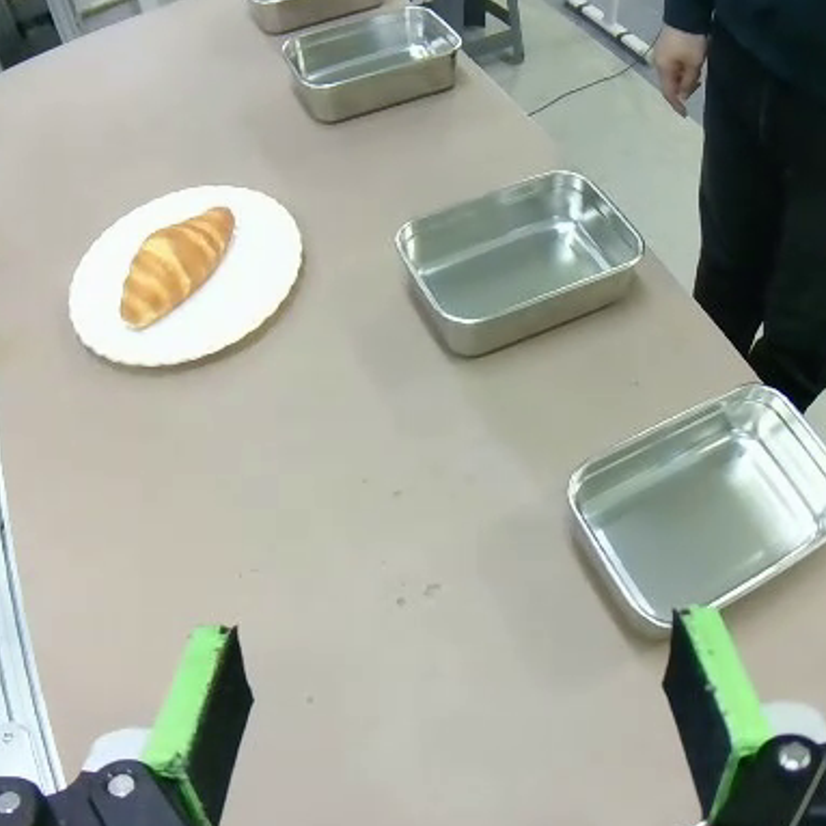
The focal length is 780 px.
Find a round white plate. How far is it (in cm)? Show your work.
Pixel: (264, 259)
Edges: (76, 330), (294, 221)
Size in the image = √((294 − 76)² + (330 − 221)²) = 244 px
Actual size ≈ 22.3 cm
Depth = focal length × actual size ÷ size in the image = 780 × 22.3 ÷ 244 = 71.3 cm
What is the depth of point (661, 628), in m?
0.458
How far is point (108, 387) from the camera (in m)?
0.629
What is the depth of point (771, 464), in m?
0.536
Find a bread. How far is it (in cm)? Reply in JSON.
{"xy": [177, 259], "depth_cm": 65.0}
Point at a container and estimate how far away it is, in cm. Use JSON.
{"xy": [540, 253], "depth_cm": 66.9}
